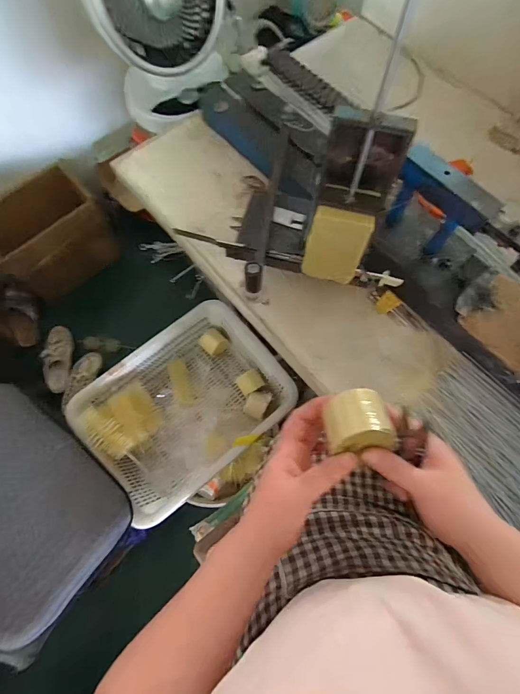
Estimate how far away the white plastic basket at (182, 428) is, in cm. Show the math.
Edges: (104, 466), (267, 348)
Real size ≈ 43.4 cm
Apparent size = sqrt((267 - 104)^2 + (466 - 348)^2) = 201 px
Focal length ≈ 350 px
Distance = focal length * real size / apparent size = 350 * 43.4 / 201 = 75.6 cm
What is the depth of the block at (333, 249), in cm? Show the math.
Edges: (345, 210), (330, 281)
Real size ≈ 7.9 cm
Apparent size = sqrt((345 - 330)^2 + (281 - 210)^2) = 73 px
Distance = focal length * real size / apparent size = 350 * 7.9 / 73 = 37.9 cm
